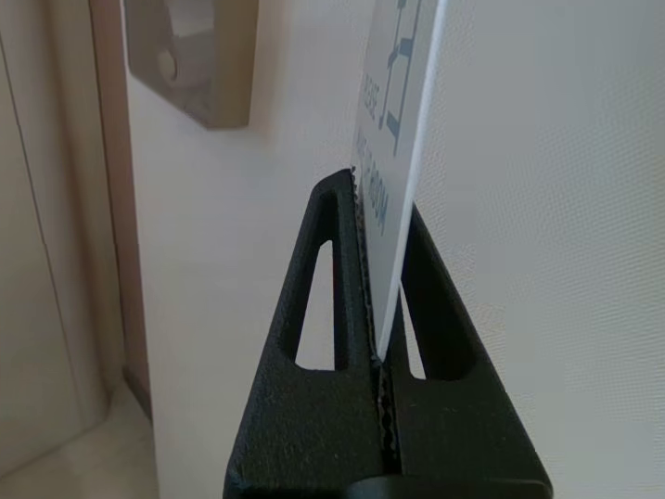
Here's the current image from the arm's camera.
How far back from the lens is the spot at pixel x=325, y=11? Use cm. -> Depth: 19.6 centimeters.
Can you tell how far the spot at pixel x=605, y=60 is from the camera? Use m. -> 0.141 meters, roughly.
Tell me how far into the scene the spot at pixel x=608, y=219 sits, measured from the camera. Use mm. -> 160 millimeters from the camera.
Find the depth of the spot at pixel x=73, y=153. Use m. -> 0.700 meters or so.
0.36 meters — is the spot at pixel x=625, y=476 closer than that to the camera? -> yes
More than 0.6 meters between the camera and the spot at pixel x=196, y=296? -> no
